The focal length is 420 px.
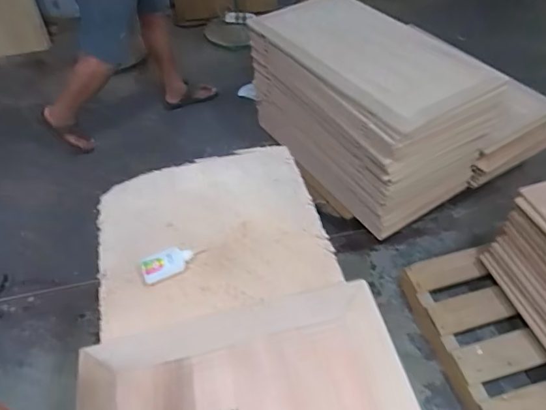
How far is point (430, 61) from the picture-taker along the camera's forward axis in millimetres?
1571

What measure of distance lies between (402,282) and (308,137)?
0.616 m

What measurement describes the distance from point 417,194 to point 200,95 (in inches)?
51.66

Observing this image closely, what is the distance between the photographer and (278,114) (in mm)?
1671

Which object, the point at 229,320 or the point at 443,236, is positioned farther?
the point at 443,236

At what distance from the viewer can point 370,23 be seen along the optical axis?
5.206 feet

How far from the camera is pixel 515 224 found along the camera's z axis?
1.217 meters

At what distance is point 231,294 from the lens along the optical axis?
0.620 meters

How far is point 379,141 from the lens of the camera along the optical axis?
1.113 m

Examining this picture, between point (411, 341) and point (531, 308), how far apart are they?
35.1cm

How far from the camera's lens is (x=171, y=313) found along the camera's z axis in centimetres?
60.8

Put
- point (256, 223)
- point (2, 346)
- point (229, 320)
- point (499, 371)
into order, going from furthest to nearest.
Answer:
point (2, 346) → point (499, 371) → point (256, 223) → point (229, 320)

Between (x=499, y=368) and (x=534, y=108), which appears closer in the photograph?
(x=499, y=368)

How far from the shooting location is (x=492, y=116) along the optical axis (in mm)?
1217

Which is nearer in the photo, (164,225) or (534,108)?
(164,225)

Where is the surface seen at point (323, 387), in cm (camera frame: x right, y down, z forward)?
(6.3, 22.5, 52.3)

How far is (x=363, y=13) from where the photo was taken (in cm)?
155.7

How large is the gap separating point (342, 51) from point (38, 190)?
1460 mm

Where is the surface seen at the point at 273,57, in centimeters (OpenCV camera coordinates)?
(0.2, -50.5, 145.0)

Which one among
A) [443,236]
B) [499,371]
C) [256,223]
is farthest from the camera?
[443,236]

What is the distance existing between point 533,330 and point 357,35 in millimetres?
1160

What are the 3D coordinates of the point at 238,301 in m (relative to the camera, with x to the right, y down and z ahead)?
(-0.050, 0.140, 0.612)

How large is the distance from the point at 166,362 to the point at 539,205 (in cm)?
103.8
